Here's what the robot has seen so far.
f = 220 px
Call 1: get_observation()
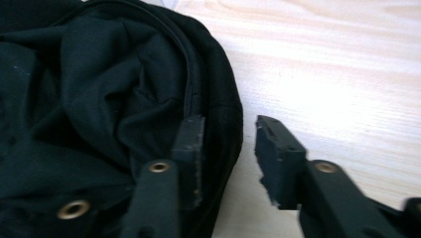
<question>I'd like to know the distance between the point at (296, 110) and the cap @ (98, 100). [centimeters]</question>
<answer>~14.0 cm</answer>
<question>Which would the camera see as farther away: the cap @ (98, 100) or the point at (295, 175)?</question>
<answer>The cap @ (98, 100)</answer>
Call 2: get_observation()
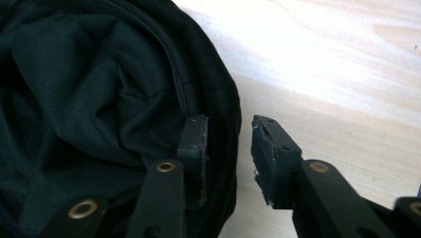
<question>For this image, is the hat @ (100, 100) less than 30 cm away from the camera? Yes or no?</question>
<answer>Yes</answer>
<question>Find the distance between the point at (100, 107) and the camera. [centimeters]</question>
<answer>~13.1 cm</answer>
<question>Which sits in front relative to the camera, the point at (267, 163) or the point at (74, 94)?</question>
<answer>The point at (267, 163)</answer>
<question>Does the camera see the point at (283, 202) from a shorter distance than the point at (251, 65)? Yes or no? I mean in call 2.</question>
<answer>Yes</answer>
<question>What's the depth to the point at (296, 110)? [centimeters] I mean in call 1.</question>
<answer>~16.8 cm</answer>
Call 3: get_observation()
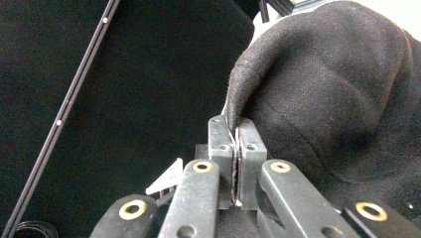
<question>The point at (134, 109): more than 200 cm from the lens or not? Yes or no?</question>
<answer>No</answer>
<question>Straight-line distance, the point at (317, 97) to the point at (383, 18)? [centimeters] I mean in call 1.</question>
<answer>~9.4 cm</answer>
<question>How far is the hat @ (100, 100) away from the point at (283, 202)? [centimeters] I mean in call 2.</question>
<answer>~11.7 cm</answer>
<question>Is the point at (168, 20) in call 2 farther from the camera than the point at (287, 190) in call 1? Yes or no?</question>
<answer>Yes</answer>
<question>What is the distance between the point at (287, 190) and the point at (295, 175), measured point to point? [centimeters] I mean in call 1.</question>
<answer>~0.6 cm</answer>
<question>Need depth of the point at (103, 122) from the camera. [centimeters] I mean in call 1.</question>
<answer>~12.5 cm</answer>
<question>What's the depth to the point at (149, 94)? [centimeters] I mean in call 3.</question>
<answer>~122.9 cm</answer>
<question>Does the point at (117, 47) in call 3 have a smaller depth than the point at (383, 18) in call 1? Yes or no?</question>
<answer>No</answer>
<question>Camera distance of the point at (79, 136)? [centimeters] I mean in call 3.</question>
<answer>~109.8 cm</answer>
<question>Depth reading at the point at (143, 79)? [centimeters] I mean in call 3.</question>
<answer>~119.4 cm</answer>
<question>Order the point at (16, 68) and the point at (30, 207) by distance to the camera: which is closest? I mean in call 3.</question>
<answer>The point at (16, 68)</answer>
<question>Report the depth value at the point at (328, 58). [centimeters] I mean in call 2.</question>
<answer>~16.4 cm</answer>
